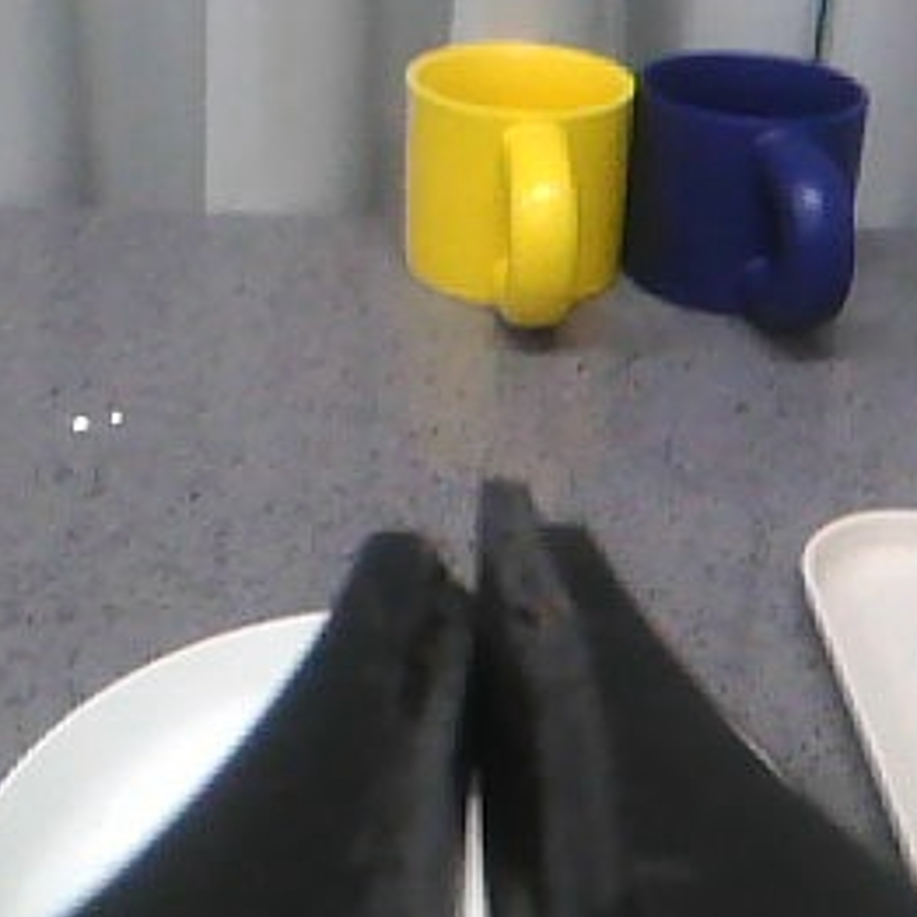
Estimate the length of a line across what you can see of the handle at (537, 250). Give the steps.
Real span ≈ 7.3 cm
Edge pixels: (537, 124), (537, 327)
Apparent span = 327 − 124 = 203 px
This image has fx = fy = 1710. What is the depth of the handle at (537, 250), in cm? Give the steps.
Depth = focal length × real span ÷ apparent span = 1710 × 7.3 ÷ 203 = 61.5 cm
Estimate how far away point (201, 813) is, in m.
0.082
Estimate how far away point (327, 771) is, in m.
0.087
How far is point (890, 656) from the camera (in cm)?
45.9
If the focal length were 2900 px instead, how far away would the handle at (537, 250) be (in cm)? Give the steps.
Depth = focal length × real span ÷ apparent span = 2900 × 7.3 ÷ 203 = 104.3 cm
